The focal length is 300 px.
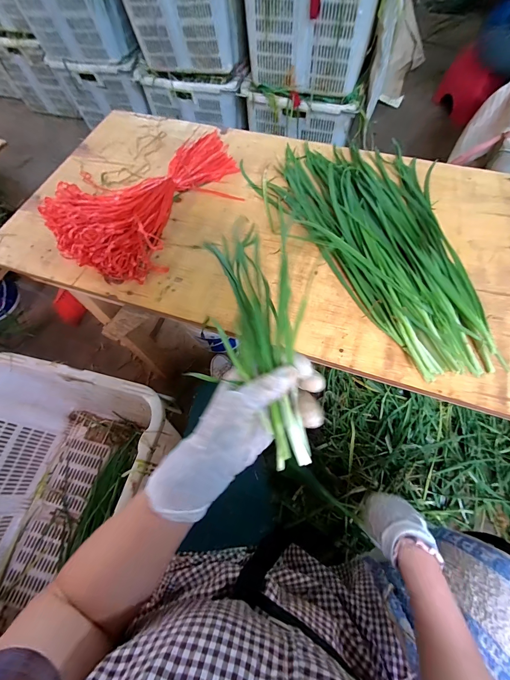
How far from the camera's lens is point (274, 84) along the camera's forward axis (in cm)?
123.4

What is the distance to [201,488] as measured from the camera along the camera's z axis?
0.27 m

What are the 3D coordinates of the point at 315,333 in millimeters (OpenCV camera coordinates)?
(83, -9, 417)

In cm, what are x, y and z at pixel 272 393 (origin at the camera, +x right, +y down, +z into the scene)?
(1.5, 4.4, 25.0)

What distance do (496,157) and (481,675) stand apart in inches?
55.48

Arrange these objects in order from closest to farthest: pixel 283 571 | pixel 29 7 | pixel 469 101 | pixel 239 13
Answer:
pixel 283 571
pixel 239 13
pixel 29 7
pixel 469 101

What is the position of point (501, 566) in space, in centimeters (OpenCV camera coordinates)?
(35.6, 32.8, 43.7)

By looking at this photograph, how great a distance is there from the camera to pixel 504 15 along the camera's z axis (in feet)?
4.51

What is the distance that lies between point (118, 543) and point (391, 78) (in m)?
2.81

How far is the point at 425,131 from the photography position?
1851 millimetres

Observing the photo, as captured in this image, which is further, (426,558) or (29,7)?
(29,7)

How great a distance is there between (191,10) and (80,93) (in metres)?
0.89

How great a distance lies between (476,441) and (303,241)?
836 mm

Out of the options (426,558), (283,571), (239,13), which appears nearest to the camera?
(426,558)

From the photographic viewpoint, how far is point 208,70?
4.244 feet

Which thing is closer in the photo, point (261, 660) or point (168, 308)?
point (261, 660)

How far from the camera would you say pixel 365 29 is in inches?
40.10

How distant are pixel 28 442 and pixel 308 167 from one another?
1.02 metres

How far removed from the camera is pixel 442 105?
185.1 cm

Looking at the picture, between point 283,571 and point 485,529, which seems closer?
point 283,571

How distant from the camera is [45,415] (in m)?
0.90

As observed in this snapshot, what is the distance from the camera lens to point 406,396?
2.976ft

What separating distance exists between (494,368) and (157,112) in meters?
1.84
